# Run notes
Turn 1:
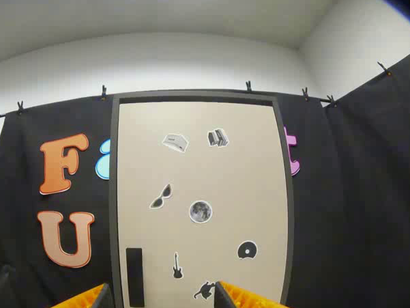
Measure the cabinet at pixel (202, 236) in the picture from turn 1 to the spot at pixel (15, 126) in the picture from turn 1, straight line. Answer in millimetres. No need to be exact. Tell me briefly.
Straight line: 1278 millimeters.
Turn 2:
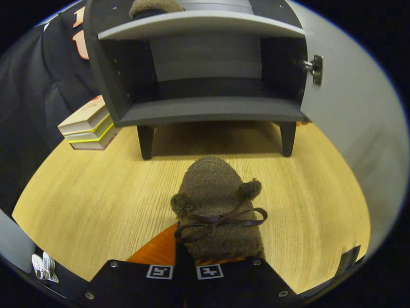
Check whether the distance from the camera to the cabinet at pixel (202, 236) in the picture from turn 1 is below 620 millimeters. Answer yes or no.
Yes.
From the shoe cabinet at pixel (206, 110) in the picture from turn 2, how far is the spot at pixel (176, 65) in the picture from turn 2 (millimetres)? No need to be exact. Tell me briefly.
Roughly 310 millimeters in a straight line.
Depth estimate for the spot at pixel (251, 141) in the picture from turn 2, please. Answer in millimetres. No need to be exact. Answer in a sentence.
The camera is 358 millimeters from the spot at pixel (251, 141) in the picture from turn 2.
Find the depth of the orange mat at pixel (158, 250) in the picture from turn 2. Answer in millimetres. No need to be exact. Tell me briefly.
About 87 millimeters.
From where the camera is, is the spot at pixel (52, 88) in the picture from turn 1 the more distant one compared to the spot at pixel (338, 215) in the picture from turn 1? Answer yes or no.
Yes.
